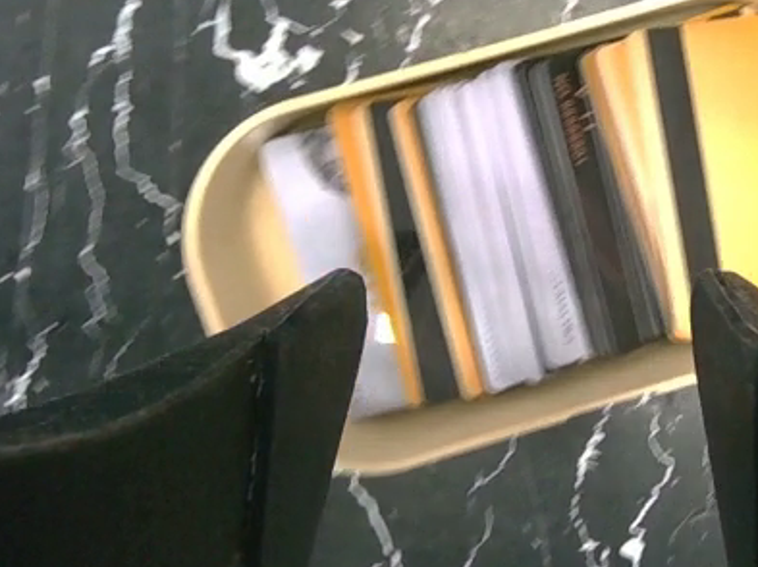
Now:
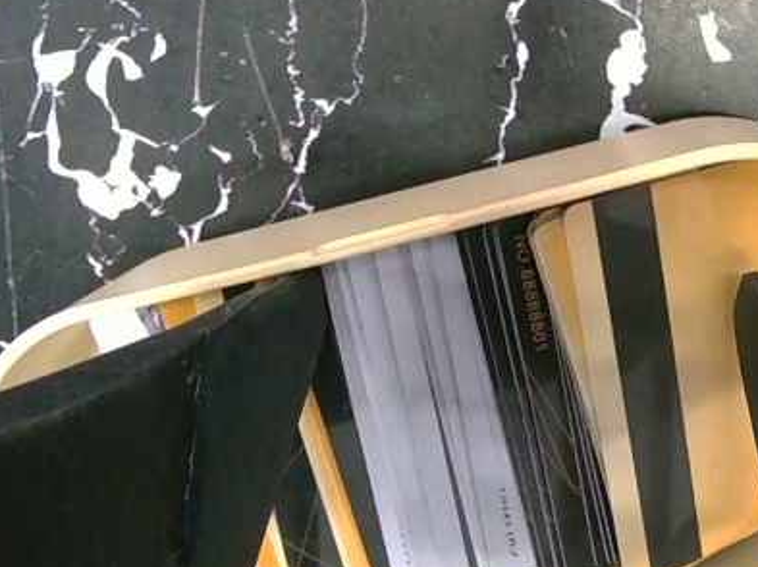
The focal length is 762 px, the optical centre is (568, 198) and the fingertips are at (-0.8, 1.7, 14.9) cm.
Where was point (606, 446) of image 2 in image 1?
[646, 227]
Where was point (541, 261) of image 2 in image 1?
[585, 83]
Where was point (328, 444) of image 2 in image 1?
[437, 229]
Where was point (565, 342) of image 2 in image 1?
[606, 147]
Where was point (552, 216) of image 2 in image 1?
[594, 51]
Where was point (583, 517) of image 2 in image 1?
[626, 298]
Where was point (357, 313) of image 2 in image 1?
[446, 130]
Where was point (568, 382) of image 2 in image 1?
[609, 182]
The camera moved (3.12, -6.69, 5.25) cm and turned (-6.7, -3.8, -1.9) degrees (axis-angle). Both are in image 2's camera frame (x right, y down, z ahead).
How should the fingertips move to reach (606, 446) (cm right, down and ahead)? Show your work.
Same point in image 1: (646, 227)
Lens distortion: small
Corrected for the turn = (646, 227) rotated by (6.7, 3.8, 1.9) degrees = (698, 141)
Disparity in y = 141 - 446 = -305 px
Pixels from centre = 141 - 198 = -57 px
Depth = (focal length * move down - pixels from centre * move ahead) / disparity = (762 * (-6.69) - (-57) * 5.25) / (-305) = (-5097.78 - (-299.25)) / (-305) = -4798.53 / (-305) = 15.7 cm
Right of the camera = (x - centre x) * depth / focal length = (606 - 568) * 15.7 / 762 = 0.8 cm
Down from the camera = (y - centre y) * depth / focal length = (446 - 198) * 15.7 / 762 = 5.1 cm
From the fingertips = (right, down, depth) - fingertips = (0.8, 5.1, 15.7) - (-0.8, 1.7, 14.9) = (1.6, 3.4, 0.8) cm
Between the fingers? no
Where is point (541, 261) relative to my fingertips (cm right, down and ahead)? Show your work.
Same point in image 1: (585, 83)
Lens distortion: small
Corrected for the turn = (585, 83) rotated by (6.7, 3.8, 1.9) degrees = (642, -9)
Disparity in y = -9 - 261 = -270 px
Pixels from centre = -9 - 198 = -207 px
Depth = (focal length * move down - pixels from centre * move ahead) / disparity = (762 * (-6.69) - (-207) * 5.25) / (-270) = (-5097.78 - (-1086.75)) / (-270) = -4011.03 / (-270) = 14.9 cm
Right of the camera = (x - centre x) * depth / focal length = (541 - 568) * 14.9 / 762 = -0.5 cm
Down from the camera = (y - centre y) * depth / focal length = (261 - 198) * 14.9 / 762 = 1.2 cm
From the fingertips = (right, down, depth) - fingertips = (-0.5, 1.2, 14.9) - (-0.8, 1.7, 14.9) = (0.3, -0.5, 0.0) cm
Between the fingers? yes
